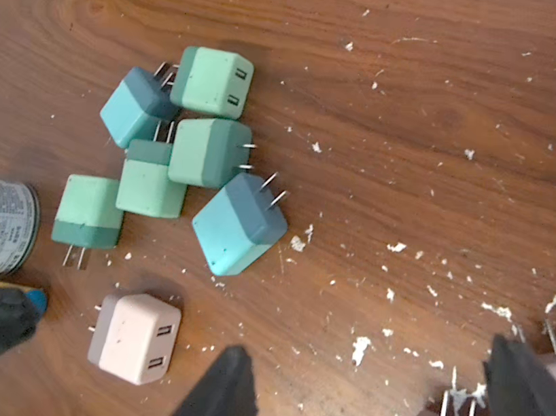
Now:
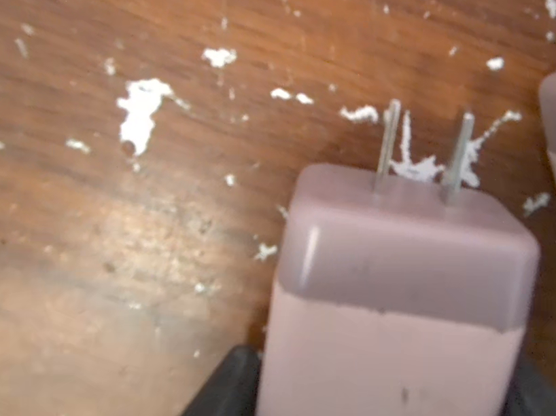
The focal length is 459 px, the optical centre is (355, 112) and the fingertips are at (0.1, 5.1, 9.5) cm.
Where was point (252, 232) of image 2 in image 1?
[392, 407]
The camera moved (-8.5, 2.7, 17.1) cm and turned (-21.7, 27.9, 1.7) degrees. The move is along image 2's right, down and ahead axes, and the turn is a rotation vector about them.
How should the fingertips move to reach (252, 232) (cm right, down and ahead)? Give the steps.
Match in image 1: (392, 407)
Lens distortion: small
Without the rotation = (392, 407) rotated by (21.7, -27.9, -1.7) degrees = (173, 214)
Parallax in x = 173 - 252 = -79 px
Pixels from centre = 173 - 355 = -182 px
Depth = (focal length * move right - pixels from centre * move ahead) / parallax = (459 * (-8.5) - (-182) * 17.1) / (-79) = (-3901.5 - (-3112.2)) / (-79) = -789.3 / (-79) = 10.0 cm
Right of the camera = (x - centre x) * depth / focal length = (252 - 355) * 10.0 / 459 = -2.2 cm
Down from the camera = (y - centre y) * depth / focal length = (232 - 112) * 10.0 / 459 = 2.6 cm
Offset = (right, down, depth) - fingertips = (-2.2, 2.6, 10.0) - (0.1, 5.1, 9.5) = (-2.3, -2.5, 0.5) cm
Would closing now pinch that exact spot? no
